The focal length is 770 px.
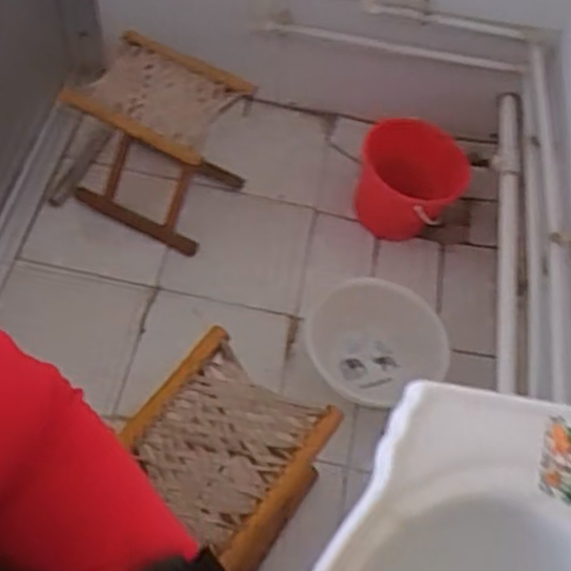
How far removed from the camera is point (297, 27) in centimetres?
180.7

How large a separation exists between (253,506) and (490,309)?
0.870 m

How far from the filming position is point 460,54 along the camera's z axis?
1.824 meters

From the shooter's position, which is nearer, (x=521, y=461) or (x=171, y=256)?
(x=521, y=461)

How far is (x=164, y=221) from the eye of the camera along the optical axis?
1.872 meters

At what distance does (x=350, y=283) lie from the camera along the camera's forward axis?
66.51 inches

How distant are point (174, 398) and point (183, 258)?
635mm

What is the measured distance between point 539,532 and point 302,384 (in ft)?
3.055

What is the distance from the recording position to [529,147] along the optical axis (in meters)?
1.598

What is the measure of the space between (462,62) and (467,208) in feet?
1.239

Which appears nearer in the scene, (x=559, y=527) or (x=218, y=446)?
(x=559, y=527)

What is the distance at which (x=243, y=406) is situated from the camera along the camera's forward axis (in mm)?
1190

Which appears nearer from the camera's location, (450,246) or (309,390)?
(309,390)

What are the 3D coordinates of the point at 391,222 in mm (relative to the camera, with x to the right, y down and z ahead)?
(245, -146, 1773)

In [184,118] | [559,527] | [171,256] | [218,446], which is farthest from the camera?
[171,256]

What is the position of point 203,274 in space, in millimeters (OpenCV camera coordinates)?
(-186, -24, 1738)

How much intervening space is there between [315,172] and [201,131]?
0.421m

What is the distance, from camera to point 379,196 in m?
1.692

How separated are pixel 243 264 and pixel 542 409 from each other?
1144 mm

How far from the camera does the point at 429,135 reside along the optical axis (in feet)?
5.824

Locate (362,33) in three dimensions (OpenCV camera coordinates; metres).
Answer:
(0.184, -0.604, 1.821)

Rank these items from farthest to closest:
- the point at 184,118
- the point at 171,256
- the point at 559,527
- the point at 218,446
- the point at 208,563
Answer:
the point at 171,256
the point at 184,118
the point at 218,446
the point at 559,527
the point at 208,563

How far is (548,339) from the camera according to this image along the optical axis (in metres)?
1.631
